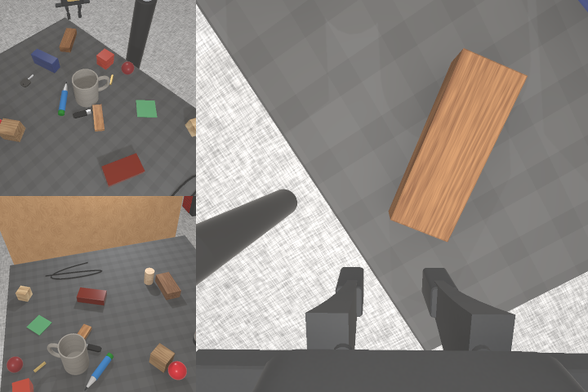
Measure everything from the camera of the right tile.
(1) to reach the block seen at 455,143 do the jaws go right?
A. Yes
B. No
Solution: A.
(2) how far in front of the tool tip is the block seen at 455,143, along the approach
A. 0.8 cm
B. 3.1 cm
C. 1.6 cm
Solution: B.
